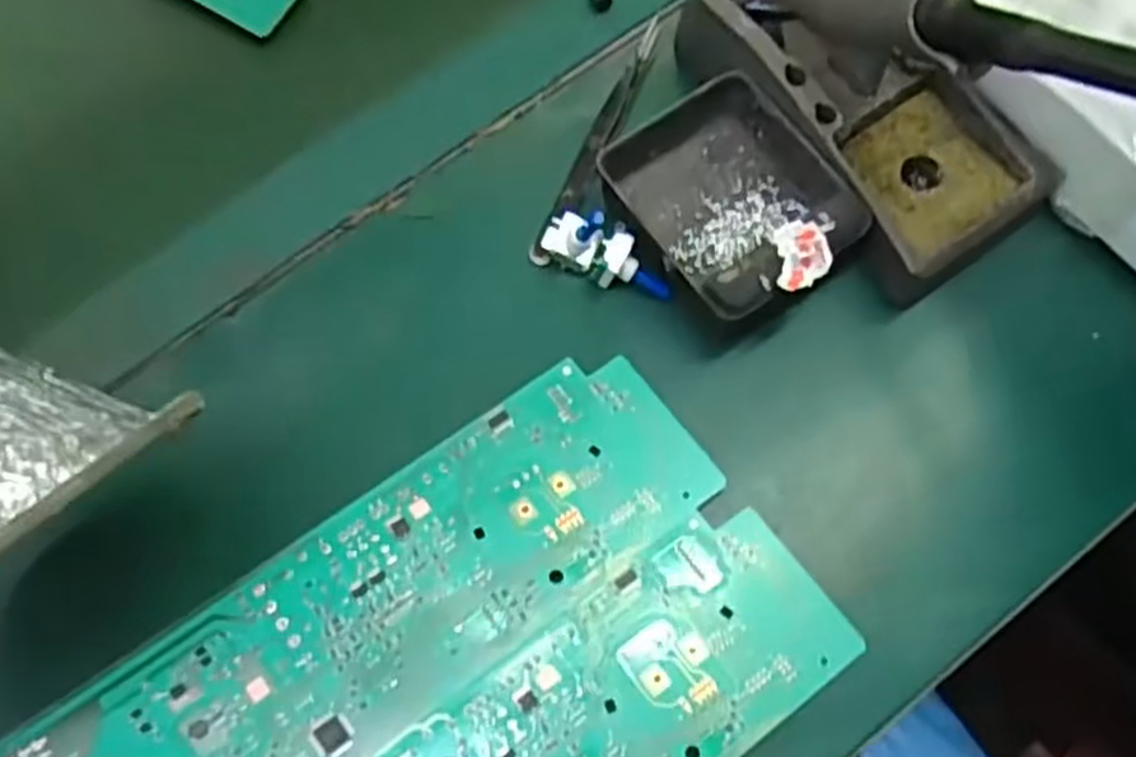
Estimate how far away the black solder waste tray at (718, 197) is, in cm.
37.1
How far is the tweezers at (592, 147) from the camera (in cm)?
39.3
